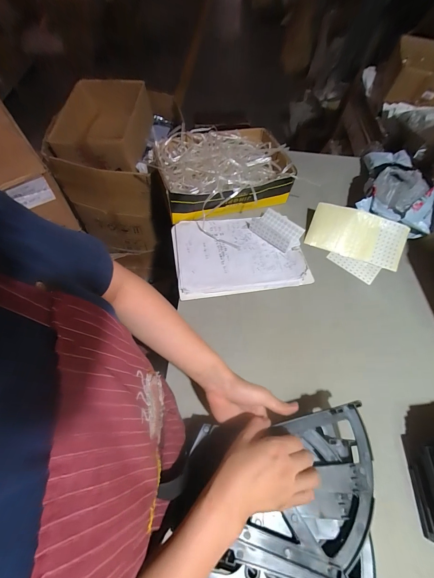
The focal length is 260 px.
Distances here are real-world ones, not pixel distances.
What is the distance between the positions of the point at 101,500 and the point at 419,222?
826 mm

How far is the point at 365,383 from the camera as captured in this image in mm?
522

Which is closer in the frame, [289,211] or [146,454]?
[146,454]

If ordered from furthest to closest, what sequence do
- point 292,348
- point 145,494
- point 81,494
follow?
point 292,348, point 145,494, point 81,494

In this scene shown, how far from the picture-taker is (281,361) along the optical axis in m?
0.529

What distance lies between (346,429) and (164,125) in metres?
1.149

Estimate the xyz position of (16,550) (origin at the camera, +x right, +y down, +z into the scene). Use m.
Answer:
(-0.104, 0.135, 0.134)

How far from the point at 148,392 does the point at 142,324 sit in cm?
12.6

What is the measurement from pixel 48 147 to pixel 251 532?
108.7 centimetres

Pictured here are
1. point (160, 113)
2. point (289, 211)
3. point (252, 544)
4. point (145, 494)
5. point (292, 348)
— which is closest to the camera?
point (145, 494)

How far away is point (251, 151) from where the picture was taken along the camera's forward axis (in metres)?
0.735

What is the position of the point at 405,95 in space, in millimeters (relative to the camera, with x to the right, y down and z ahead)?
(715, -737, 987)

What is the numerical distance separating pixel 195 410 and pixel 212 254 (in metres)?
0.361

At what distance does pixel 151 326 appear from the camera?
40.7 cm

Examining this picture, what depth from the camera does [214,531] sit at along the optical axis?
0.288 metres

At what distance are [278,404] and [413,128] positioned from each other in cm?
110.6

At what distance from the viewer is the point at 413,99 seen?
99.9 cm

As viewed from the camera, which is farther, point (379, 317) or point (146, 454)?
point (379, 317)

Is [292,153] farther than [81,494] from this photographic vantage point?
Yes

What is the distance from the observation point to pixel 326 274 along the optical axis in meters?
0.668

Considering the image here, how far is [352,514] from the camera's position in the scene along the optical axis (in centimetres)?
37.2

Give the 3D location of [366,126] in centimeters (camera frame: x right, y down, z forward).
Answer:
(66.0, -71.8, 114.6)

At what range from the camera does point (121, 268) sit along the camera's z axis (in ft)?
1.344
